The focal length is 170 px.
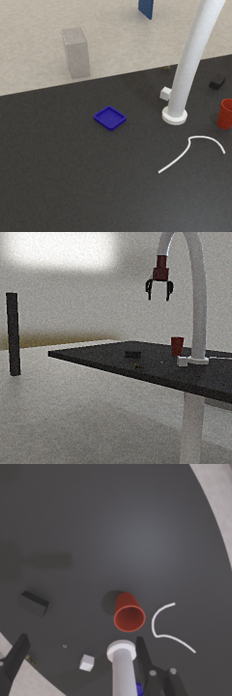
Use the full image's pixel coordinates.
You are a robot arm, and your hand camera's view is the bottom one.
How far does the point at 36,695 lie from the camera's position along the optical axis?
1.542 meters

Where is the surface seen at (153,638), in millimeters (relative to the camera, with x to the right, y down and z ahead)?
(115, 176, 492)

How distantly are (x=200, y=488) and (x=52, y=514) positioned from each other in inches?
14.71

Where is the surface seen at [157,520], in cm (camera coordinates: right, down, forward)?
(9.9, -14.0, 38.2)

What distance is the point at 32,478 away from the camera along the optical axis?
0.332 metres

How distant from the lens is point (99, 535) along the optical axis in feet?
1.275

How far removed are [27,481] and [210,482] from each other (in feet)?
3.676

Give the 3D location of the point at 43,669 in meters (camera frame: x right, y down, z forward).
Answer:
(-0.261, 0.330, 0.528)

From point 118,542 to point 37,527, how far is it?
0.662 feet

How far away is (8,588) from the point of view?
0.421 m

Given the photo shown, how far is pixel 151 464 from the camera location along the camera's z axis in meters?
0.336

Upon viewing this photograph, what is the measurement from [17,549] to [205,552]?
0.493 meters

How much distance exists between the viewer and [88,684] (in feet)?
1.825

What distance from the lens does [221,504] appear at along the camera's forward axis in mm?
966

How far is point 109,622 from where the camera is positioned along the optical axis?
1.527 ft

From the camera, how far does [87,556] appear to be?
404 mm

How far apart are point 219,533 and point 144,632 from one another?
0.351m
